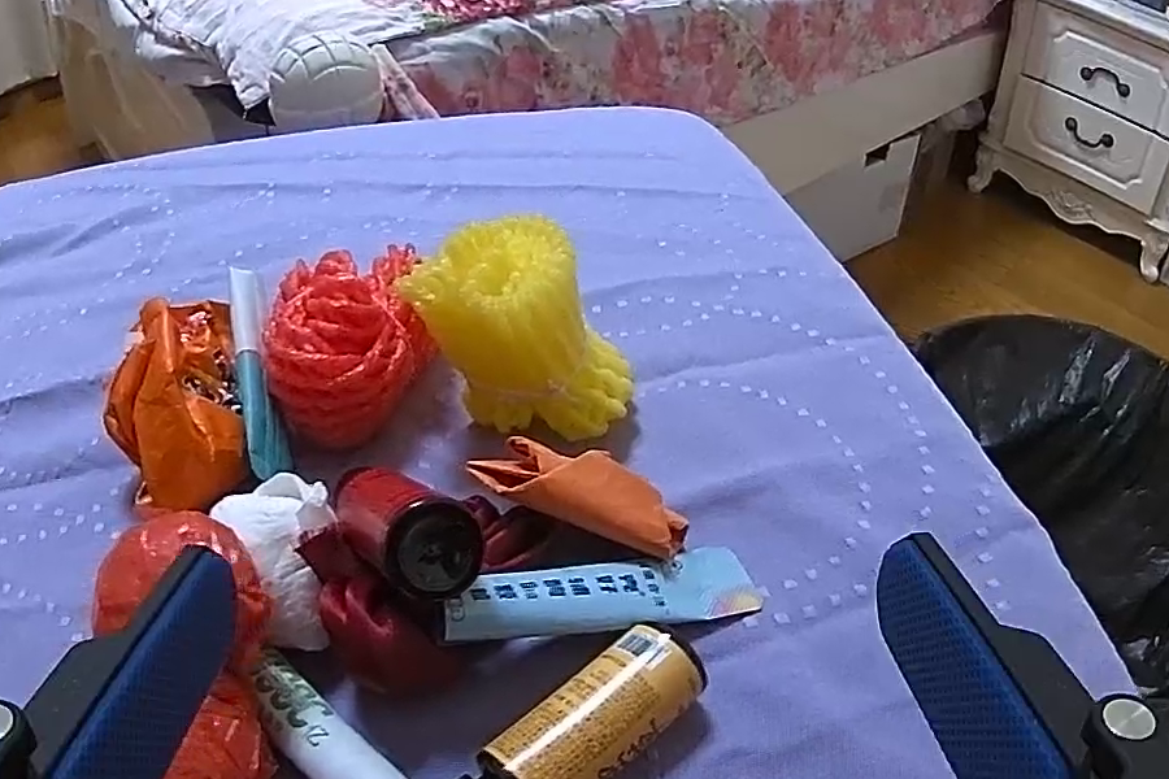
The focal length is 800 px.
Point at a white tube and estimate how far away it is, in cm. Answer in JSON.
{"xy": [309, 734], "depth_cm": 15.5}
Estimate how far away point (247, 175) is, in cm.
39.9
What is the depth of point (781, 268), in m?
0.324
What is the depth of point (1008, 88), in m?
1.555
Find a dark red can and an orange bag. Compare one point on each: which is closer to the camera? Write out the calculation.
Dark red can: pixel (417, 535), depth ≈ 16.0 cm
Orange bag: pixel (172, 423), depth ≈ 20.6 cm
Comparison: 16.0 < 20.6
Answer: dark red can
